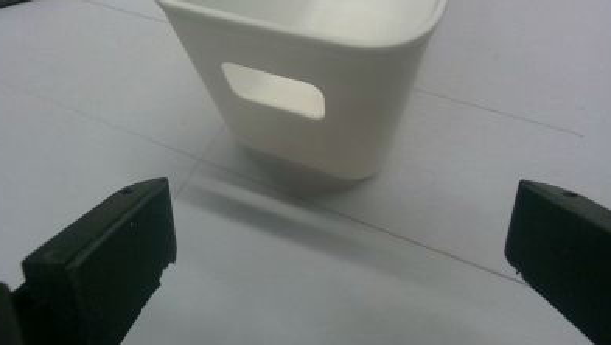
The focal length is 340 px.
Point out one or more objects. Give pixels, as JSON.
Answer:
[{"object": "long white bin", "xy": [313, 86]}]

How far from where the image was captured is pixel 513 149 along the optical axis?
0.184 metres

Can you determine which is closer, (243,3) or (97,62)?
(243,3)

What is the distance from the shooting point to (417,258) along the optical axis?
15.9 centimetres

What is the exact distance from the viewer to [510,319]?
145 mm

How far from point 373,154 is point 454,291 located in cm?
7.2

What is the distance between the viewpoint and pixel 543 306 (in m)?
0.146

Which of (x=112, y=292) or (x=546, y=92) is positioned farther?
(x=546, y=92)

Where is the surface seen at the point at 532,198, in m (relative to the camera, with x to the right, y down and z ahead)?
(0.056, 0.006, 0.082)

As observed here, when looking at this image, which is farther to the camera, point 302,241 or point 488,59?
point 488,59

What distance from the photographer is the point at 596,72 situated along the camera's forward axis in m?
0.207

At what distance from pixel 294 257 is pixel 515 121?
14.7 cm

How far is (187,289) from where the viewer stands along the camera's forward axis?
0.520 ft

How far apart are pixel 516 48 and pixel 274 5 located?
0.160 meters

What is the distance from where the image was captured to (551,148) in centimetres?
18.3

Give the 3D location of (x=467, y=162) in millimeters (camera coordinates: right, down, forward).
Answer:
(88, -5, 182)

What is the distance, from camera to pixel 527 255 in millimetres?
85

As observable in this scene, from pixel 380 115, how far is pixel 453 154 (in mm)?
85
